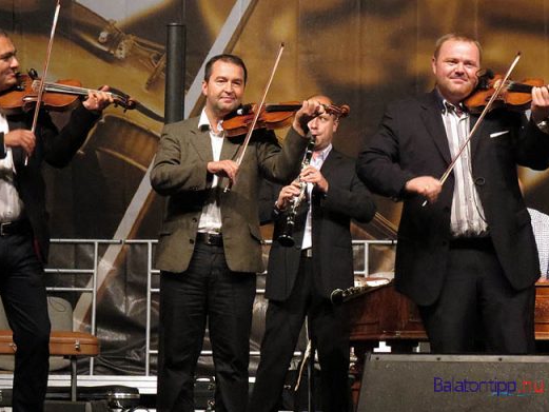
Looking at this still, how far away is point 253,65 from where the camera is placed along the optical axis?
1391 cm

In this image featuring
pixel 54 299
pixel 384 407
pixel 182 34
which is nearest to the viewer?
pixel 384 407

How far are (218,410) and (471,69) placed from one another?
1921 millimetres

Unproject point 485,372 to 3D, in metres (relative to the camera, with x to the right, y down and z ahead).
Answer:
(0.69, 0.54, 7.17)

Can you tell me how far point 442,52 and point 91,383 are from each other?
18.2ft

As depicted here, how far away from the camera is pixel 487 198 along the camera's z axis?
8.11 metres

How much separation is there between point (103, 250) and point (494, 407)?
7.02 metres

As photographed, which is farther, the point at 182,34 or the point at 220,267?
the point at 182,34

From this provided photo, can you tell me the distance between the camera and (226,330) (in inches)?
363

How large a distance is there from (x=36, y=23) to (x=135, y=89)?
76 cm

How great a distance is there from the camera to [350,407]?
34.8ft

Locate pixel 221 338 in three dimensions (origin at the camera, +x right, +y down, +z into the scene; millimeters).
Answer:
(-221, 558, 9243)

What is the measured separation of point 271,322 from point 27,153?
223 centimetres

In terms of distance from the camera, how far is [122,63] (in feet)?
46.2

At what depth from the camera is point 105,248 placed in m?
13.9

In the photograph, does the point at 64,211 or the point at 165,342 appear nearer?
the point at 165,342

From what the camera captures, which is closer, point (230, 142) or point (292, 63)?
point (230, 142)

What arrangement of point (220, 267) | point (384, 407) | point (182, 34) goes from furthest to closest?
point (182, 34), point (220, 267), point (384, 407)

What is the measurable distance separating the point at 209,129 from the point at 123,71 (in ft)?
15.0

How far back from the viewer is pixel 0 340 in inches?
468

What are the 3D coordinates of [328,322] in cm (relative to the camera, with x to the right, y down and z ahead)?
(26, 56, 1050)

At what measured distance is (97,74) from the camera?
14055 millimetres

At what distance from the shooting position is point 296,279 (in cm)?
1049
